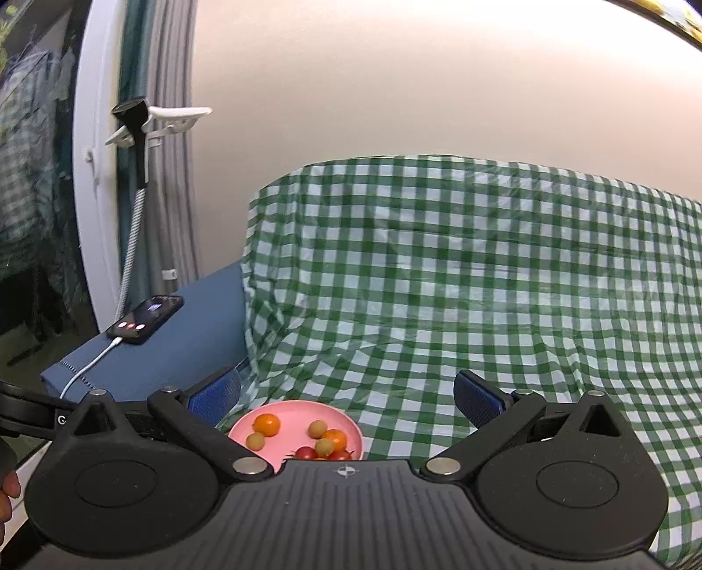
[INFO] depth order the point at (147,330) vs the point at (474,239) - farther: The point at (474,239)
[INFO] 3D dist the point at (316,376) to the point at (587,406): 0.580 meters
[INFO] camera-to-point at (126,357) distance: 0.379 meters
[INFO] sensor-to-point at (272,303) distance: 0.718 meters
